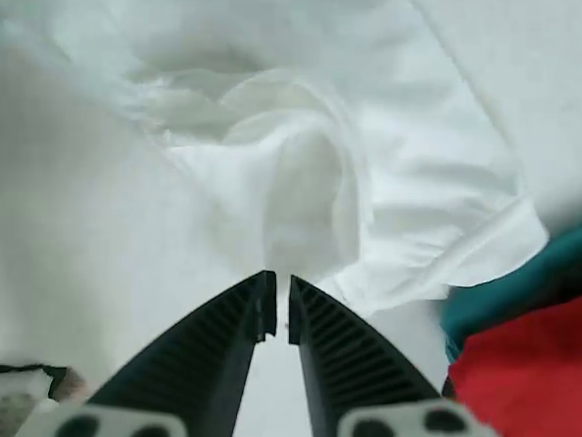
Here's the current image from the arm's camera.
Let me know whether the point at x=550, y=335 is farther from the camera than 41 cm. Nope
camera to the white shirt near x=270, y=183 distance pls
I need it in cm. Approximately 20.5 cm
Estimate depth: the point at x=2, y=269. I need it in cm. Approximately 23.0 cm
How far do you reckon the white shirt near x=270, y=183 is from the point at x=2, y=269 in cm? Approximately 14.6 cm
What is the depth value of the point at x=36, y=138 in cm? Approximately 20.6 cm
Find the depth of the point at x=525, y=141. I need it in cm. Approximately 20.5 cm
